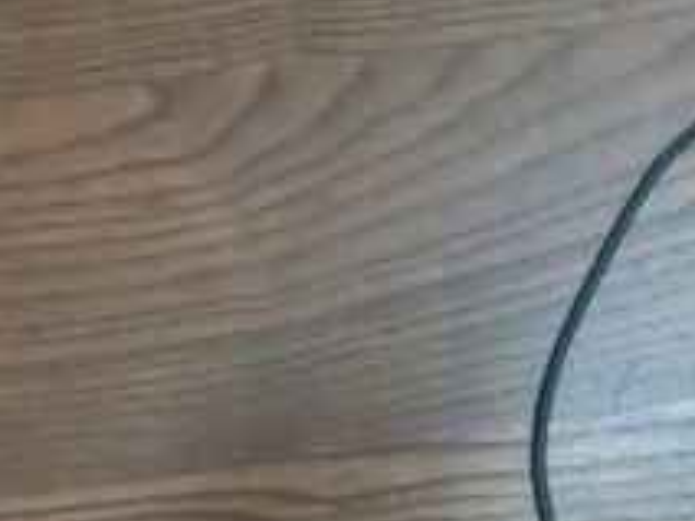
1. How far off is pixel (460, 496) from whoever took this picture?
311 mm
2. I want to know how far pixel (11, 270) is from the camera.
345 mm
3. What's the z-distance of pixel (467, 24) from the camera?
341 mm
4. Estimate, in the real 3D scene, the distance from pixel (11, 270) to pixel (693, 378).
210 mm
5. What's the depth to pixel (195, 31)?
353 mm
